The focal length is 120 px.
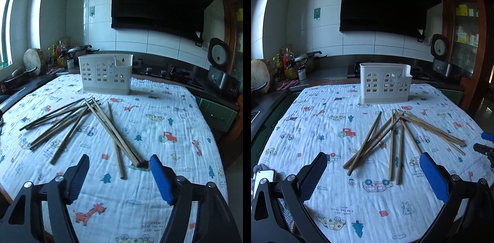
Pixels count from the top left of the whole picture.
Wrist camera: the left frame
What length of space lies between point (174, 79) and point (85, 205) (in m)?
0.868

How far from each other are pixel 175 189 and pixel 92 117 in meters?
0.264

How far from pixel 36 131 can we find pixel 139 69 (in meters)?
0.832

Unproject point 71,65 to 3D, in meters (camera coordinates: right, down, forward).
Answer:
(-0.450, -0.520, 0.886)

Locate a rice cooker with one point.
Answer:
(218, 61)

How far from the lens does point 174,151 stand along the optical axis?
0.216m

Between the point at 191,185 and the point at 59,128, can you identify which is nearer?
the point at 191,185

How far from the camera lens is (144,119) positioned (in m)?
0.298

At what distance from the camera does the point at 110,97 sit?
0.394 metres

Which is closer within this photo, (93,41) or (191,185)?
(191,185)

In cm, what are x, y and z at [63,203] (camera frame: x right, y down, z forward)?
(-3.4, 4.7, 4.7)

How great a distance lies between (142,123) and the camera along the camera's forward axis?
285 mm

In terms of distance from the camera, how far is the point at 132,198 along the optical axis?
14.4 cm

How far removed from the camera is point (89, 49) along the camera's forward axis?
1017 mm

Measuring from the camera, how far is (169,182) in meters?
0.068

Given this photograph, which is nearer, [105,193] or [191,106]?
[105,193]

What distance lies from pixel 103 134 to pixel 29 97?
17.77 inches

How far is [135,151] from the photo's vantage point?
202 mm
